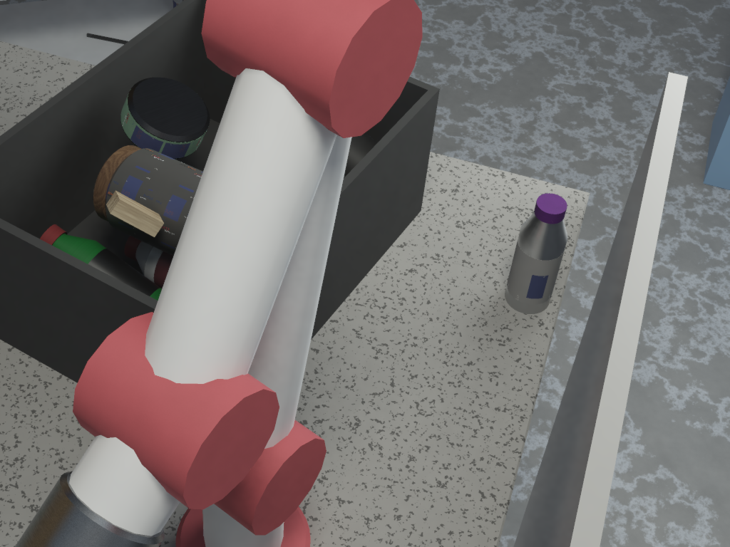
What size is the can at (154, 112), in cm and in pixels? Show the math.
True span ≈ 8.3 cm
Edge pixels: (125, 103), (206, 130)
Span in pixels = √((206 − 125)² + (130 − 103)²) = 85 px
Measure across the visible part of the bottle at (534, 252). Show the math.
True span ≈ 4.6 cm
Edge pixels: (515, 247), (561, 259)
Span in pixels = √((561 − 515)² + (259 − 247)²) = 48 px
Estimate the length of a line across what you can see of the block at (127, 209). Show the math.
True span ≈ 5.2 cm
Edge pixels: (109, 200), (160, 227)
Span in pixels = √((160 − 109)² + (227 − 200)²) = 58 px
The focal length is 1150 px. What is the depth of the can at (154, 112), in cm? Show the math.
Distance = focal length × true span / span in pixels = 1150 × 8.3 / 85 = 112.3 cm
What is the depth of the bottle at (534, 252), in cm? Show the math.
Distance = focal length × true span / span in pixels = 1150 × 4.6 / 48 = 110.2 cm
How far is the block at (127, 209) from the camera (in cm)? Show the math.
Distance = focal length × true span / span in pixels = 1150 × 5.2 / 58 = 103.1 cm
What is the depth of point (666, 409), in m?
2.149
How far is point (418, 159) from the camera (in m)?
1.206
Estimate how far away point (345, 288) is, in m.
1.175
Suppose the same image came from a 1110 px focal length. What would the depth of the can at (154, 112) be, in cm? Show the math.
Distance = focal length × true span / span in pixels = 1110 × 8.3 / 85 = 108.4 cm
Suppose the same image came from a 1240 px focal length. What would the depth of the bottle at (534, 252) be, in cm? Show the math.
Distance = focal length × true span / span in pixels = 1240 × 4.6 / 48 = 118.8 cm
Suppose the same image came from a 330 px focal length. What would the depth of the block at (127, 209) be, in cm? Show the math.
Distance = focal length × true span / span in pixels = 330 × 5.2 / 58 = 29.6 cm
